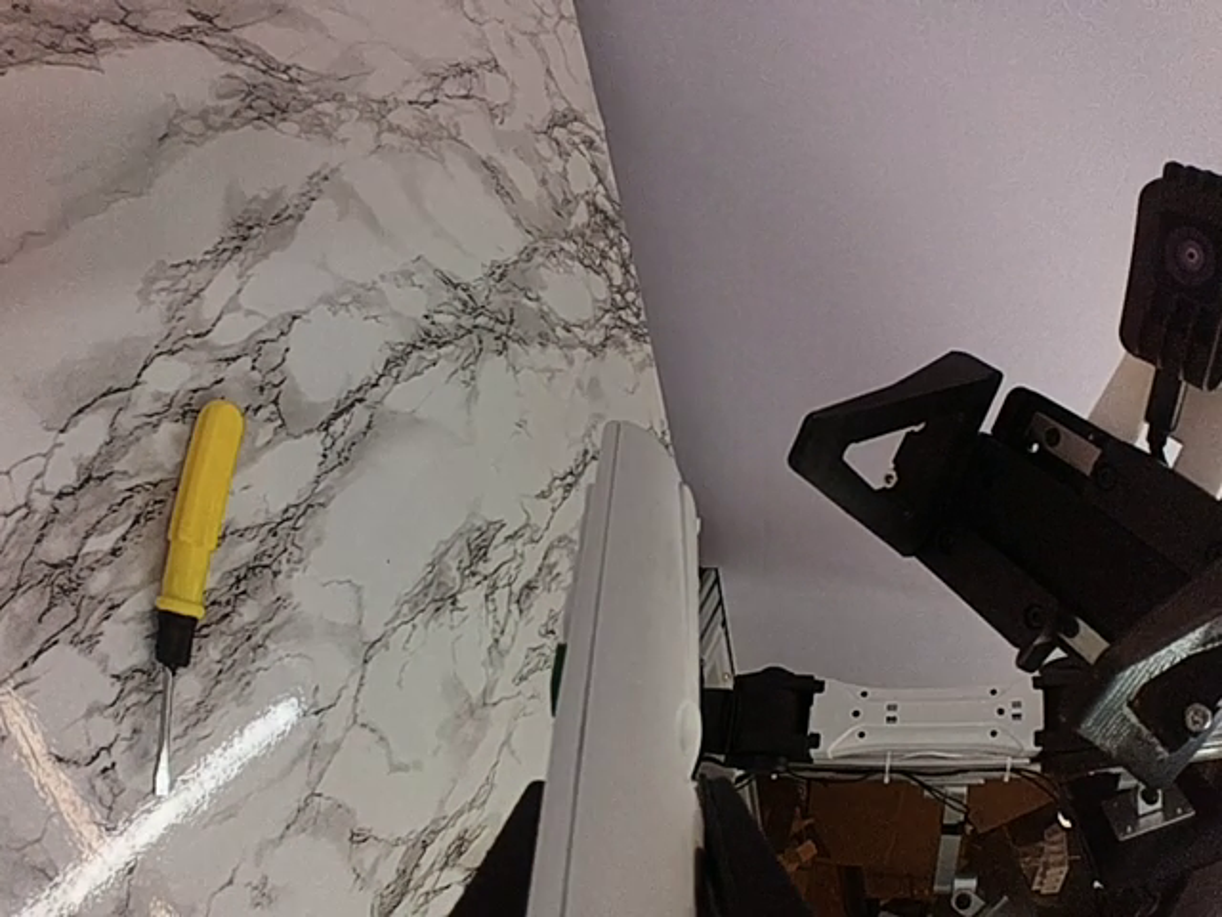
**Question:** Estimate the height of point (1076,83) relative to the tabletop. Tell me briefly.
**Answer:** Measured up from the tabletop, point (1076,83) is at 46.3 cm.

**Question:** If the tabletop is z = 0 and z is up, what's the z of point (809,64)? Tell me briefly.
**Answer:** Measured up from the tabletop, point (809,64) is at 20.6 cm.

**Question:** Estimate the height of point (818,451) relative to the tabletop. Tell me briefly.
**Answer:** Point (818,451) is 21.5 cm above the tabletop.

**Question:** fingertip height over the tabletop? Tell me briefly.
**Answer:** The fingertips are 19.4 cm off the tabletop.

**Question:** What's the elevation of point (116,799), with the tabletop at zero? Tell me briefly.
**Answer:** Point (116,799) is 0.0 cm above the tabletop.

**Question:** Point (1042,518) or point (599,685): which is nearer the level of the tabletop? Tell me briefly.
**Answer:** The one that's lower is point (599,685).

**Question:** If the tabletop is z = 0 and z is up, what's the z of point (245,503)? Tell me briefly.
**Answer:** Point (245,503) is 0.0 cm above the tabletop.

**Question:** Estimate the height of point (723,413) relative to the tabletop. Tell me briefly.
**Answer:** Measured up from the tabletop, point (723,413) is at 4.9 cm.

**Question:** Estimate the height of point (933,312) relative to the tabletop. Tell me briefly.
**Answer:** Relative to the tabletop, the height of point (933,312) is 27.7 cm.

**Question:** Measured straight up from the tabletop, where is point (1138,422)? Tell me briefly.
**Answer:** Measured up from the tabletop, point (1138,422) is at 31.1 cm.

